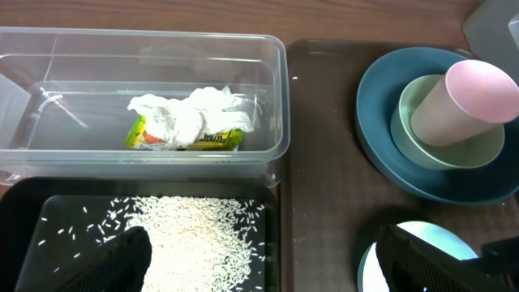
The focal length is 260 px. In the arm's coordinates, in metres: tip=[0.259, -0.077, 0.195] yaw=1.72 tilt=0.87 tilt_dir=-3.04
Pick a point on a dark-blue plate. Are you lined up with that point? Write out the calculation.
Dark-blue plate: at (480, 186)
Where the gripper would land if lowered vertically: (248, 254)
Error right in the picture ~ 0.254 m
Error up in the picture ~ 0.071 m
Picture right, in the arm's axes = (cos(yaw), sin(yaw)) = (cos(1.72), sin(1.72)) = (-0.149, 0.989)
Picture up, in the arm's axes = (-sin(yaw), cos(yaw)) = (-0.989, -0.149)
Move = error right * picture right + error up * picture up = 0.254 * (-0.149, 0.989) + 0.071 * (-0.989, -0.149) = (-0.108, 0.241) m
Target = tip + move = (0.259, -0.077) + (-0.108, 0.241) = (0.151, 0.164) m
Distance to move = sqrt((-0.108)**2 + 0.241**2) = 0.264 m
Lined up (within 0.02 m)? 0.264 >= 0.02, so no
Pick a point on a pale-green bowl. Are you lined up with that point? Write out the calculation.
Pale-green bowl: at (469, 154)
Where the gripper would land if lowered vertically: (248, 254)
Error right in the picture ~ 0.250 m
Error up in the picture ~ 0.108 m
Picture right, in the arm's axes = (cos(yaw), sin(yaw)) = (cos(1.72), sin(1.72)) = (-0.149, 0.989)
Picture up, in the arm's axes = (-sin(yaw), cos(yaw)) = (-0.989, -0.149)
Move = error right * picture right + error up * picture up = 0.250 * (-0.149, 0.989) + 0.108 * (-0.989, -0.149) = (-0.144, 0.231) m
Target = tip + move = (0.259, -0.077) + (-0.144, 0.231) = (0.115, 0.154) m
Distance to move = sqrt((-0.144)**2 + 0.231**2) = 0.272 m
Lined up (within 0.02 m)? 0.272 >= 0.02, so no
